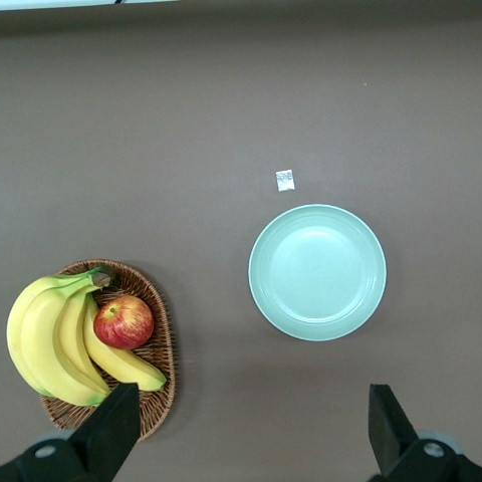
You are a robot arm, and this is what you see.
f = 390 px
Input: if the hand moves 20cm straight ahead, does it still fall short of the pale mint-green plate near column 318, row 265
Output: yes
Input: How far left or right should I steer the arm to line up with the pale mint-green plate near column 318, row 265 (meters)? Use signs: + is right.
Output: 0.067
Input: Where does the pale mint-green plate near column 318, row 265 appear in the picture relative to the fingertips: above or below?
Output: above
